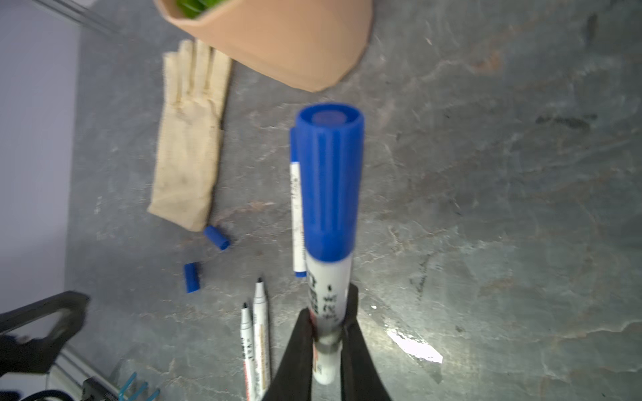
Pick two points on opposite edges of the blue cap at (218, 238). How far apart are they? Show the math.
Real size ≈ 3.8 cm
Endpoints: (205, 227), (227, 247)
Apparent size = √((227 - 205)² + (247 - 227)²) = 30 px
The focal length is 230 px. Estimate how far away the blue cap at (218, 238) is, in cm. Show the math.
Depth = focal length × real size / apparent size = 230 × 3.8 / 30 = 29.1 cm
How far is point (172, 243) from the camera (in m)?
0.326
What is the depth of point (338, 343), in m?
0.073
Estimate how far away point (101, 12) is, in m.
0.479
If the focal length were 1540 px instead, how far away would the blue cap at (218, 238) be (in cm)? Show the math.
Depth = focal length × real size / apparent size = 1540 × 3.8 / 30 = 195.1 cm
